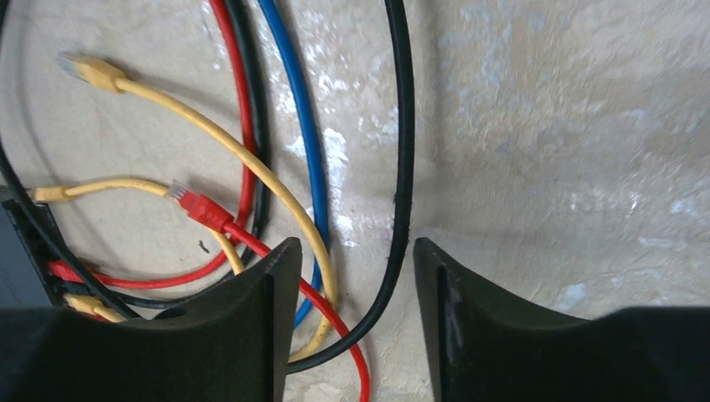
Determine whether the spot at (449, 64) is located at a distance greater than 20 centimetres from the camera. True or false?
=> False.
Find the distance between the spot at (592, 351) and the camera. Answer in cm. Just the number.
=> 3.9
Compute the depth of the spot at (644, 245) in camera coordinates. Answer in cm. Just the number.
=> 13.1
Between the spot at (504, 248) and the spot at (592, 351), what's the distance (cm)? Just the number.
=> 11.6
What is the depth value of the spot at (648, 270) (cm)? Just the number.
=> 13.4
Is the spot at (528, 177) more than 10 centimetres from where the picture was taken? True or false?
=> True.
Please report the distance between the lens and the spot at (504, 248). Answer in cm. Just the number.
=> 15.0
